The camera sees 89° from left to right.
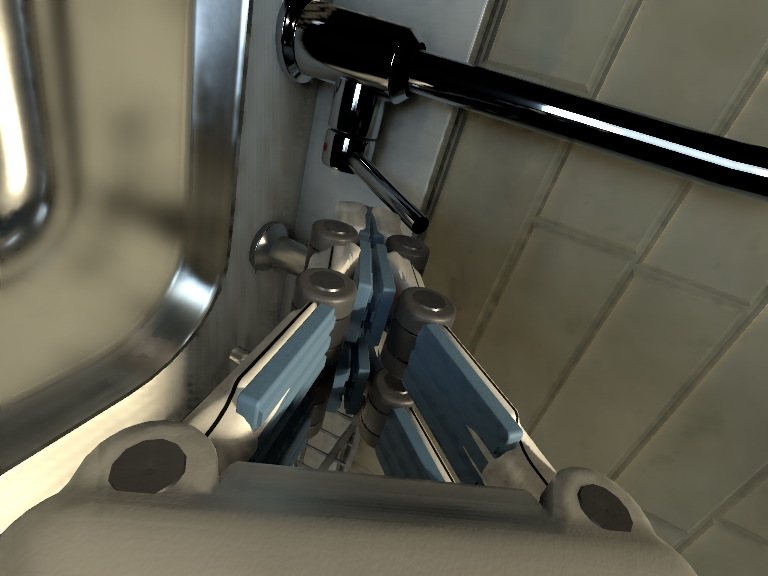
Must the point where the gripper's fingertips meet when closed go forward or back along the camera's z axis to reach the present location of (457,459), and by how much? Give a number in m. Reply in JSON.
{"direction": "back", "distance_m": 0.070}

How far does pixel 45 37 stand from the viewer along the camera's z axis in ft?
0.825

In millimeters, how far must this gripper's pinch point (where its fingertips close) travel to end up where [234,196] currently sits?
153

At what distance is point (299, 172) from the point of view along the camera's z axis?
31.9cm

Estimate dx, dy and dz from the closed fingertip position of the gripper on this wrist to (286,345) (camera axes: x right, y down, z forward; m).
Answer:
(-0.007, 0.014, -0.077)

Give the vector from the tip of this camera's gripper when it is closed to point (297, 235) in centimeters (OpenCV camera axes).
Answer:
(-6.6, -4.3, 20.1)

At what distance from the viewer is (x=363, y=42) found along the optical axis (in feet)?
0.731

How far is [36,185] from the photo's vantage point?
29.2cm

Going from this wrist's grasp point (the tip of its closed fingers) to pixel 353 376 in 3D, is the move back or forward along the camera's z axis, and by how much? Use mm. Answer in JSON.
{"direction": "back", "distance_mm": 34}

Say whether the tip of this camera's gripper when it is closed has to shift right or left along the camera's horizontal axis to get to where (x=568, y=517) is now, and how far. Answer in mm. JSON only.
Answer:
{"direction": "right", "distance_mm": 36}

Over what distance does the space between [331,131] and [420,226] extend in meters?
0.105

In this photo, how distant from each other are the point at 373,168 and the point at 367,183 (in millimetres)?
10

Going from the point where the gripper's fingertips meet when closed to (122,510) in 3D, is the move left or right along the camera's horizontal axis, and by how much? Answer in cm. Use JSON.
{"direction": "left", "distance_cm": 1.6}

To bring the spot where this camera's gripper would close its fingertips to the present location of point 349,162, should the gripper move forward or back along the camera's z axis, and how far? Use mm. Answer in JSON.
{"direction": "forward", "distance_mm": 106}

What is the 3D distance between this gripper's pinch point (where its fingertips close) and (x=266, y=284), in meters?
0.217

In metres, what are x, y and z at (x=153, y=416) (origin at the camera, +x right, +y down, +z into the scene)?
(-0.164, 0.091, 0.279)

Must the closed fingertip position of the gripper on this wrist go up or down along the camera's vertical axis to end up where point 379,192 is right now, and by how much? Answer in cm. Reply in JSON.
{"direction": "up", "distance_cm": 5.1}

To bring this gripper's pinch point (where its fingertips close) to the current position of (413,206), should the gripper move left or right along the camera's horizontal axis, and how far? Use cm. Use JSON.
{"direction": "right", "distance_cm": 2.6}

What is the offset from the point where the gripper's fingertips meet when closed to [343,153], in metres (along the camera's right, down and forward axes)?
(-0.016, -0.084, 0.107)
